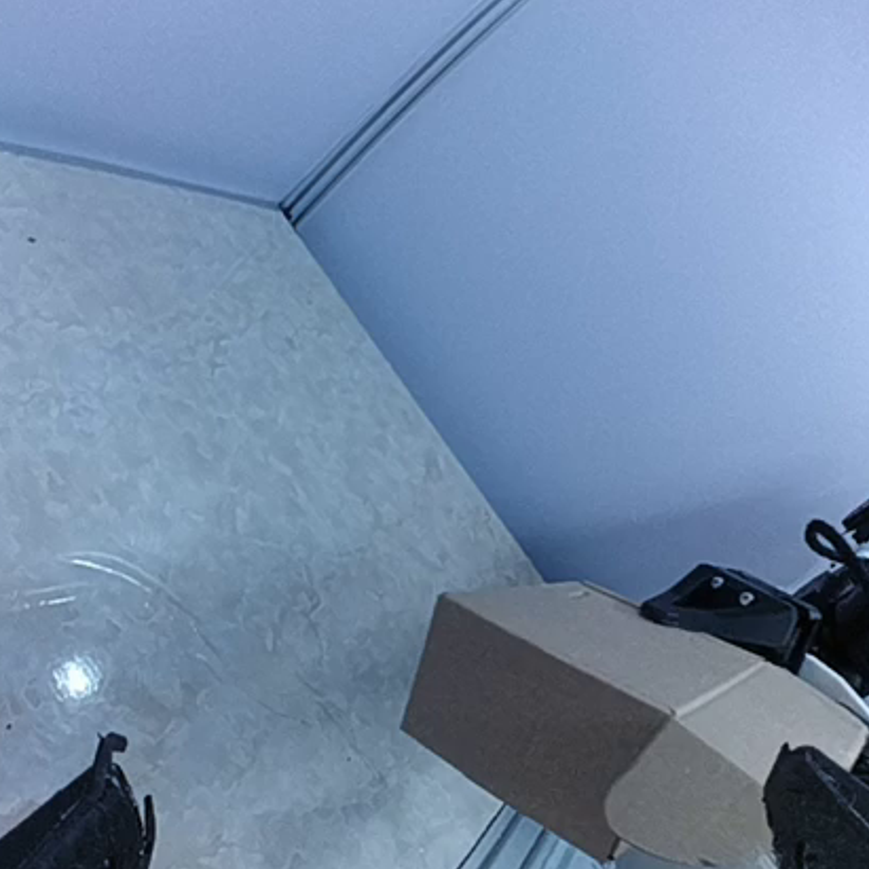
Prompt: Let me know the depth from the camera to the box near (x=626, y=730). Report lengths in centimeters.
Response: 21.9 cm

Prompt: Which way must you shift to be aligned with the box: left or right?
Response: Right

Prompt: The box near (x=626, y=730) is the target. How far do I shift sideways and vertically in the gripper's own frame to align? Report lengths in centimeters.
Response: Right: 5.7 cm and down: 9.3 cm

